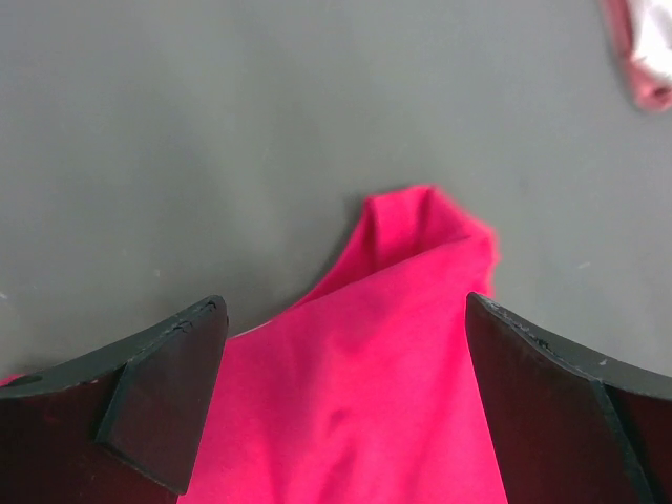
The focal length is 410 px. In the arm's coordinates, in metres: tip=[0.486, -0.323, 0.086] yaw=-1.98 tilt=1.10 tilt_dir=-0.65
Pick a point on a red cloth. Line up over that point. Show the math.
Red cloth: at (347, 401)
Where the gripper would land: (307, 309)
Error right in the image ≈ 0.015 m
Error up in the image ≈ -0.040 m
Image right, in the arm's axes = (cos(yaw), sin(yaw)) = (cos(-1.98), sin(-1.98)) = (-0.398, -0.917)
Image up, in the arm's axes = (-sin(yaw), cos(yaw)) = (0.917, -0.398)
Move = error right × image right + error up × image up = 0.015 × (-0.398, -0.917) + (-0.040) × (0.917, -0.398) = (-0.043, 0.002) m
New position = tip + move = (0.486, -0.323) + (-0.043, 0.002) = (0.443, -0.321) m
Length of the move = √((-0.043)² + 0.002²) = 0.043 m
Lined up before moving (within 0.02 m)? 0.043 ≥ 0.02, so no
